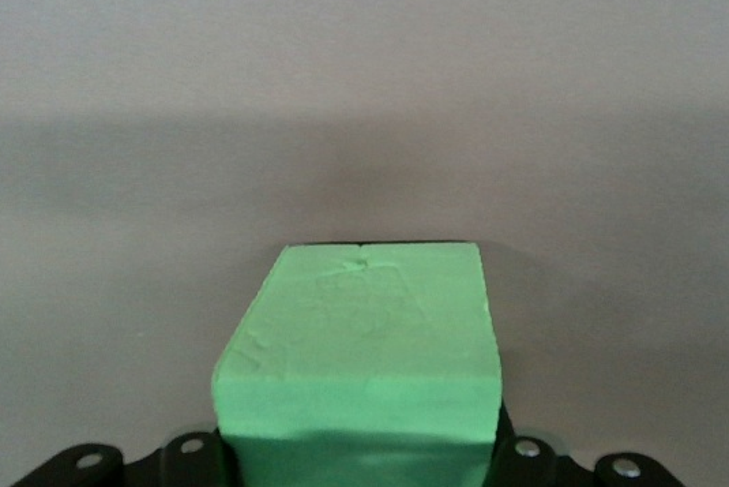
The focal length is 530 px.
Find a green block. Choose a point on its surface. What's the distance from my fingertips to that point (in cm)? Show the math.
Where the fingertips would meet: pixel (375, 414), depth ≈ 16.4 cm
Green block: pixel (357, 375), depth ≈ 11.0 cm
Forward = object depth − fingertip depth = 11.0 − 16.4 = -5.4 cm
Right of the fingertips ≈ 0.0 cm
Down from the fingertips ≈ -2.9 cm
Distance = √(forward² + right² + down²) = √((-5.4)² + 0.0² + (-2.9)²) = 6.1 cm
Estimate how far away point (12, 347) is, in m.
0.193
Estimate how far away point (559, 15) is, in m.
0.143
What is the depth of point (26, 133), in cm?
16.3
